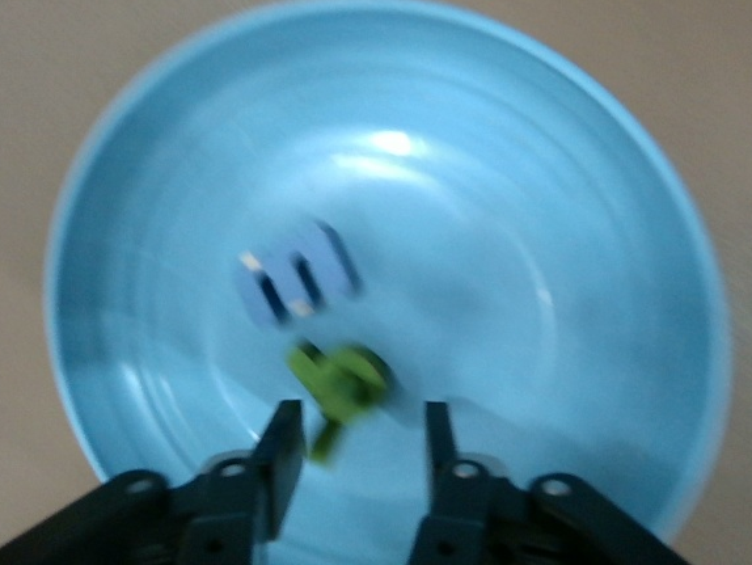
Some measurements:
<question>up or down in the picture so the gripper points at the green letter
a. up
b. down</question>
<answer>a.</answer>
